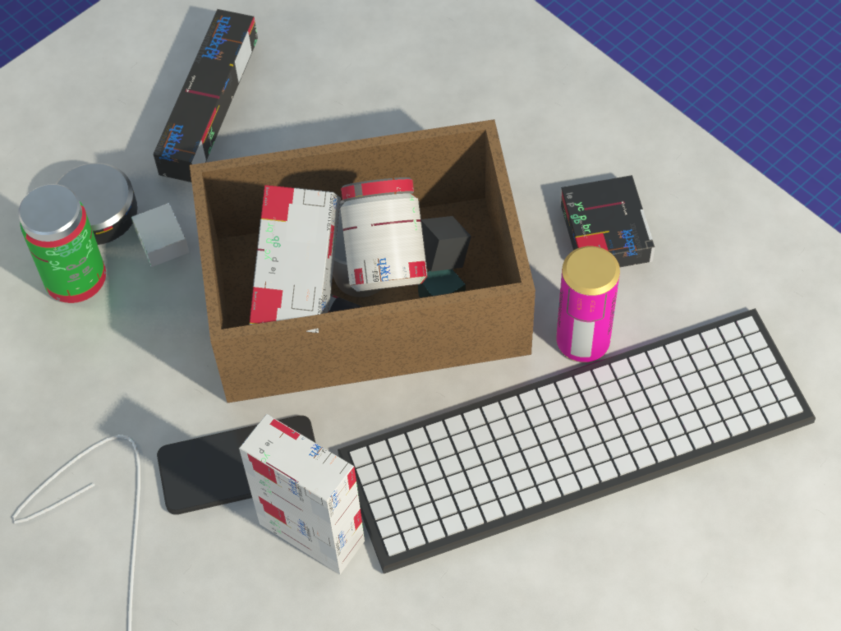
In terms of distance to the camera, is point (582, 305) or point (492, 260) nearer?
point (582, 305)

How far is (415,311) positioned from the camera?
60.83 inches

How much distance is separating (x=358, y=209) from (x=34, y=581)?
0.45m

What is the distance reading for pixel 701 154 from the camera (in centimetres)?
176.9

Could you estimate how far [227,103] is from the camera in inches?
71.21

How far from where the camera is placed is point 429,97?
1.82m

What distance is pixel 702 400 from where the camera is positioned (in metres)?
1.60

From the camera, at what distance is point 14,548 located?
156.1 centimetres

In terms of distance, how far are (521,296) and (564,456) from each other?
15.8 cm

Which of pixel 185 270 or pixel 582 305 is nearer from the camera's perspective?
pixel 582 305

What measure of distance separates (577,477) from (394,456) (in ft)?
0.56

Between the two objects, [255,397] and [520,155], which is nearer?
[255,397]

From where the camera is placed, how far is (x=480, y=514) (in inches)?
60.91

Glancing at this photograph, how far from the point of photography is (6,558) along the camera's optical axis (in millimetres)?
1556

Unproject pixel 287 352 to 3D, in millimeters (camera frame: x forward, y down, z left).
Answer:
(1569, 34, 123)

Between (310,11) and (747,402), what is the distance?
667 mm

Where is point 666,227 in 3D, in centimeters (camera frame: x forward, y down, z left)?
(172.3, -8.9, -25.1)
